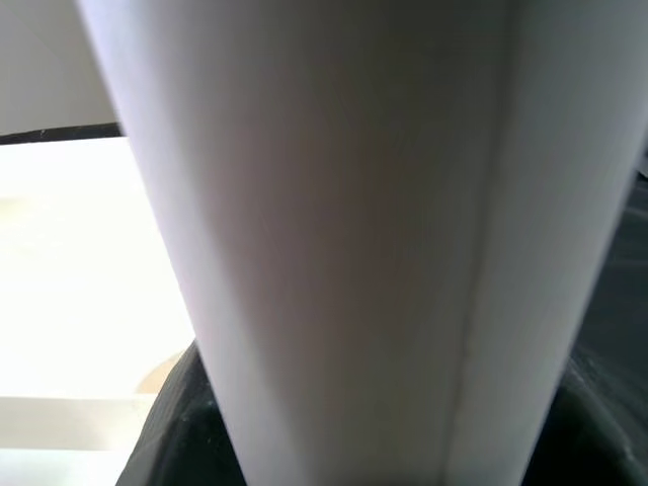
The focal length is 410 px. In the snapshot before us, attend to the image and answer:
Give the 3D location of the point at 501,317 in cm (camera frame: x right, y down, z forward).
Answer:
(2.3, 1.0, 5.3)

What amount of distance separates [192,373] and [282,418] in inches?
0.67

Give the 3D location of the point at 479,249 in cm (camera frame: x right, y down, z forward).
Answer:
(1.8, 0.1, 4.7)

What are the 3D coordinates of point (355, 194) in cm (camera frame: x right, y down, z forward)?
(0.3, -0.5, 4.4)

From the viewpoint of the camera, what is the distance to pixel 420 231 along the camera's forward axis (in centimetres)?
4.5

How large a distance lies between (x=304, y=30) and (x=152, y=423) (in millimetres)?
59

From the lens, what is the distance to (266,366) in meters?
0.058

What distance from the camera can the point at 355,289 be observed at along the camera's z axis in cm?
4.9

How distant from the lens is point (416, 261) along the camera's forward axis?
0.047m

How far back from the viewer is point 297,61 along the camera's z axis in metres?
0.040

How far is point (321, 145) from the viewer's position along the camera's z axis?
0.139 ft

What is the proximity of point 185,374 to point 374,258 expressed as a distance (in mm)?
40

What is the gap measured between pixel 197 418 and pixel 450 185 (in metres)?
0.049

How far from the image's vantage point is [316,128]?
42mm

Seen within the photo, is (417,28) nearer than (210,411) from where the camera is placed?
Yes

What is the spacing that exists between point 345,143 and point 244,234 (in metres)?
0.017

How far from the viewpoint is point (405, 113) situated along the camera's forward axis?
0.133 ft

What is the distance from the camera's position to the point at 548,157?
44 mm

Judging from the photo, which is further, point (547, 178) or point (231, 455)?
point (231, 455)

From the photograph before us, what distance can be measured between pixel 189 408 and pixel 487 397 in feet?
0.145

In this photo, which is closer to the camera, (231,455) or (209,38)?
(209,38)
